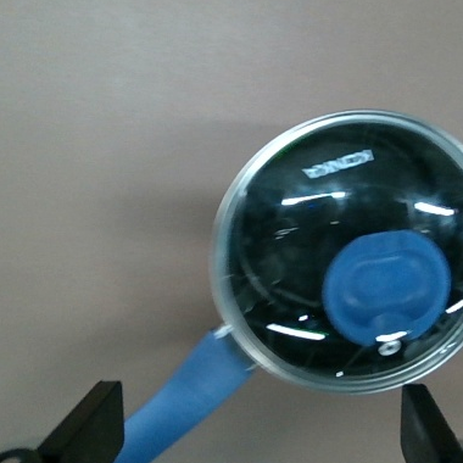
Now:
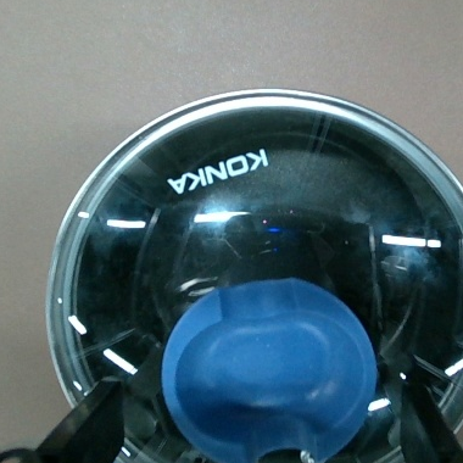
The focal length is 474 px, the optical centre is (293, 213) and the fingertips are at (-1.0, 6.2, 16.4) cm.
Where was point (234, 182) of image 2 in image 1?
[348, 171]
